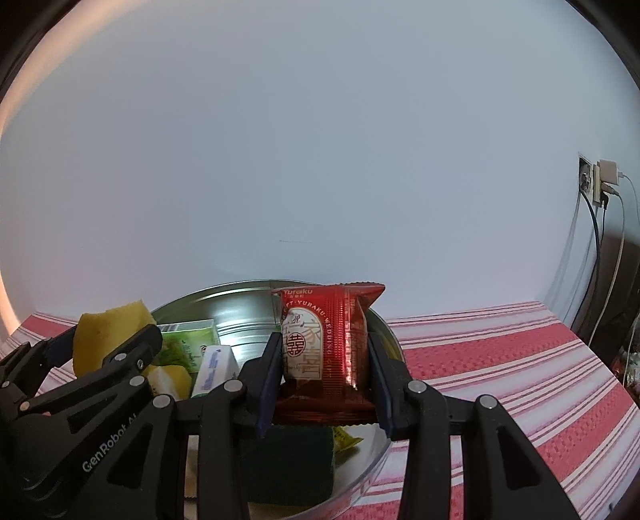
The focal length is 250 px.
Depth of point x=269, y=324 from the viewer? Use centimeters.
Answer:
30.3
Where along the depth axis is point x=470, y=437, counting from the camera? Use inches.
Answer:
2.4
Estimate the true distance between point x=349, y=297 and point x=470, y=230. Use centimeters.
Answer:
27.9
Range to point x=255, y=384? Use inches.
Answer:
3.1
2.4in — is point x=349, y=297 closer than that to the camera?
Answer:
no
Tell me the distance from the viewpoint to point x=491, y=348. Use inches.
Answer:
10.7
